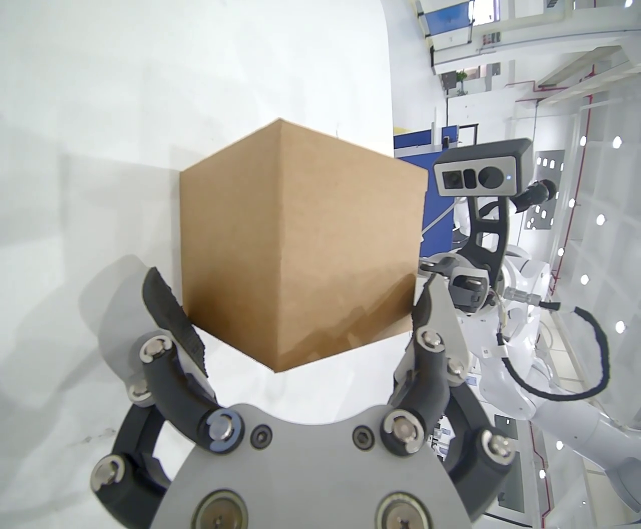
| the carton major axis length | 125 mm |
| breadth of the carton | 87 mm |
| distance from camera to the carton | 84 mm |
